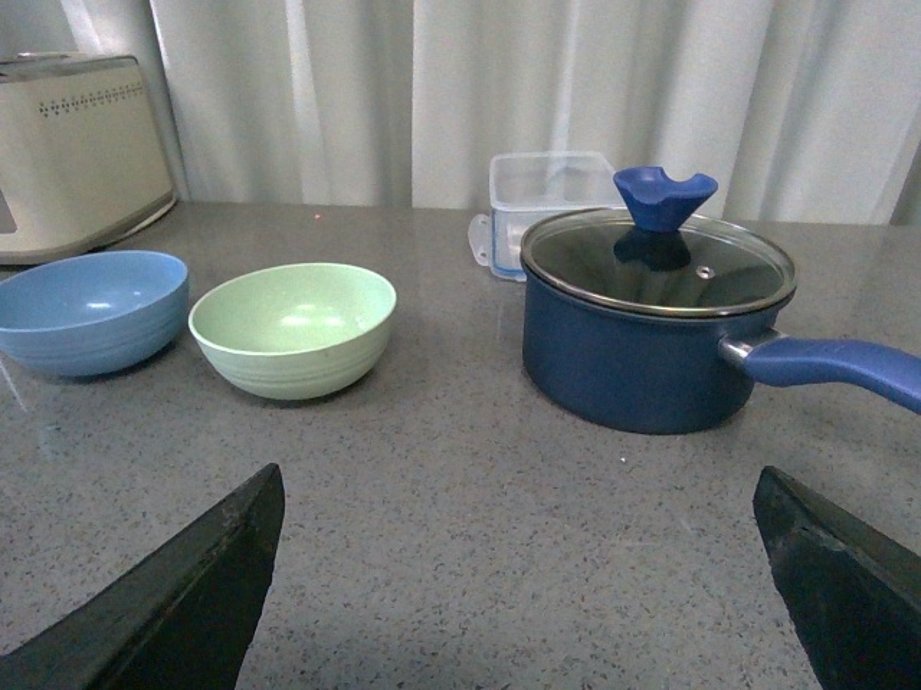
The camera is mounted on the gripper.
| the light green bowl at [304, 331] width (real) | 122 mm |
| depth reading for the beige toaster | 578 mm |
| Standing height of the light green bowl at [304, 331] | 54 mm |
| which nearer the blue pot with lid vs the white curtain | the blue pot with lid |
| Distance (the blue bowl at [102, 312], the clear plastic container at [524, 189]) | 464 mm |
